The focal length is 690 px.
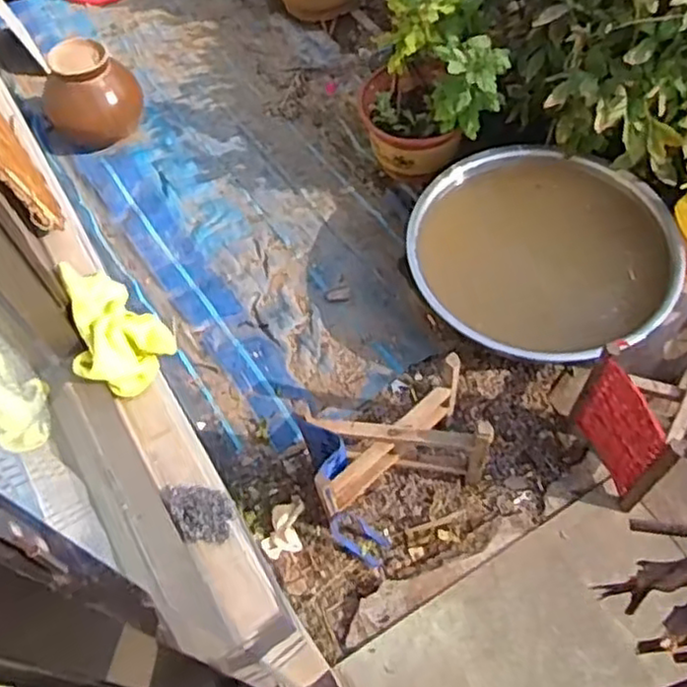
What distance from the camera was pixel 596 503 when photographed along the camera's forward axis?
5.132ft

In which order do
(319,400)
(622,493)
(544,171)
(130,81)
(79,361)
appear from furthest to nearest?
(130,81), (544,171), (319,400), (622,493), (79,361)

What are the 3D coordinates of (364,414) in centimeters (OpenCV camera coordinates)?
(5.1, 17.6, 170.9)

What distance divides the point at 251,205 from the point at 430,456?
96.1 cm

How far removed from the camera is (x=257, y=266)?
1938 millimetres

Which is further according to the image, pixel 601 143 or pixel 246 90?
pixel 246 90

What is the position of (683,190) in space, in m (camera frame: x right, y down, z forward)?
(0.853, -0.383, 1.729)

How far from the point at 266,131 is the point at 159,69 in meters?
0.55

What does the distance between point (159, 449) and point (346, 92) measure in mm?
1716

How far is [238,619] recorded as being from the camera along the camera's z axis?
2.711 ft

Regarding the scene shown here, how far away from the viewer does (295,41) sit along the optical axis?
8.115 feet

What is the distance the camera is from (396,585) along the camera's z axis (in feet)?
4.85

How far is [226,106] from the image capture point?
2.35 m

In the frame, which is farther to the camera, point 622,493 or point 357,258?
point 357,258

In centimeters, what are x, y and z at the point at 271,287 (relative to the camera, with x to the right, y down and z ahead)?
(-19.9, -15.6, 191.3)

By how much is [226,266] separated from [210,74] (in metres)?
0.90

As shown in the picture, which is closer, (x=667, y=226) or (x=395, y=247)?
(x=667, y=226)

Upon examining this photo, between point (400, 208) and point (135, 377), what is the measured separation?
1261mm

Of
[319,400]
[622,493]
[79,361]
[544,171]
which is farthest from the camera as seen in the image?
[544,171]

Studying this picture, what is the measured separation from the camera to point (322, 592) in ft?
4.91

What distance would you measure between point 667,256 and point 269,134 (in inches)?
49.78

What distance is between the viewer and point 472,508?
1570 mm

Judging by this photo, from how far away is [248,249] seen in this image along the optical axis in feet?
6.46
